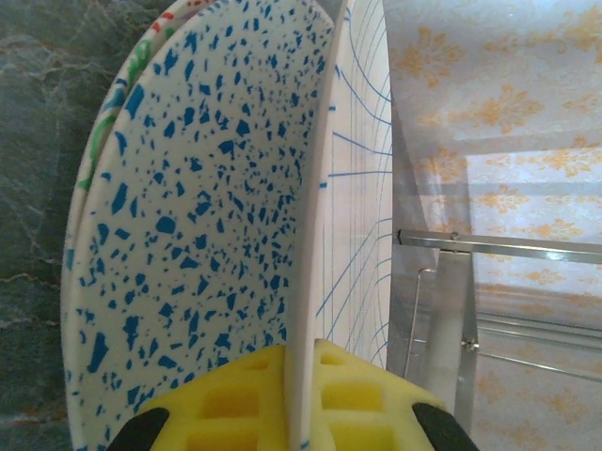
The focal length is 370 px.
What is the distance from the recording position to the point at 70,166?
9.6 centimetres

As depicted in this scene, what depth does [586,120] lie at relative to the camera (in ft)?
1.071

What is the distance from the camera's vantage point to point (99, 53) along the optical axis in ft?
0.333

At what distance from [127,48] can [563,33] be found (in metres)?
0.309

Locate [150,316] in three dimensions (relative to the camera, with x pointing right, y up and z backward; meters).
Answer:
(-0.042, -0.026, -0.107)

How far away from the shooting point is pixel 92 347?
87 millimetres

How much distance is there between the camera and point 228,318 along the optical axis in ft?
0.453

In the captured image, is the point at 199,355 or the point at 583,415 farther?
the point at 583,415

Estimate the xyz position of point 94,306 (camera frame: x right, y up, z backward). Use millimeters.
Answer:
(-48, -19, -88)

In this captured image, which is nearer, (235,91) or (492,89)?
(235,91)

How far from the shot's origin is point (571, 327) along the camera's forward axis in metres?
0.695

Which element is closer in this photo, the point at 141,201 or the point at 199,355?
the point at 141,201

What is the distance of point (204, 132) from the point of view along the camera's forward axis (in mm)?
122

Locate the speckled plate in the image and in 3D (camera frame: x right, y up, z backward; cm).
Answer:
(188, 235), at (-3.5, -0.3, -12.0)

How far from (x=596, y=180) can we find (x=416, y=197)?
18.3 centimetres

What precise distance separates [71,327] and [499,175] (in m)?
0.444

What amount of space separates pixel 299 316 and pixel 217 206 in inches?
2.89

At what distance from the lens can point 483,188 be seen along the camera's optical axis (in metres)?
0.442
